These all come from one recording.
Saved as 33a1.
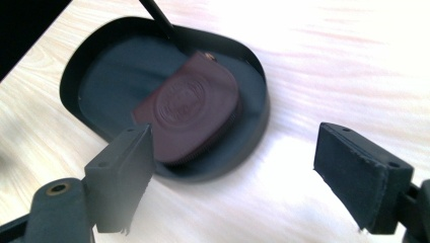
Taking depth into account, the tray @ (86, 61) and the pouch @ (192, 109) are 23.0 centimeters apart.
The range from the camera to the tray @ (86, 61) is 33.4 centimeters.
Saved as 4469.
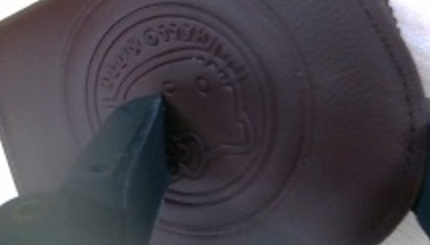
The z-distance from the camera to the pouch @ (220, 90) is 9.8 centimeters.
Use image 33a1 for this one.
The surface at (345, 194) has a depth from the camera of 8.0 centimeters.
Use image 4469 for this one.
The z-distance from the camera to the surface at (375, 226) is 9.7 centimeters.
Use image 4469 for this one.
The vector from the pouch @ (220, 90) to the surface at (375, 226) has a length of 4.7 centimeters.
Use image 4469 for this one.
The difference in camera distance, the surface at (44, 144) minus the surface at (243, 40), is 2.1 centimeters.
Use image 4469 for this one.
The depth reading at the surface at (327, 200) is 9.8 centimeters.
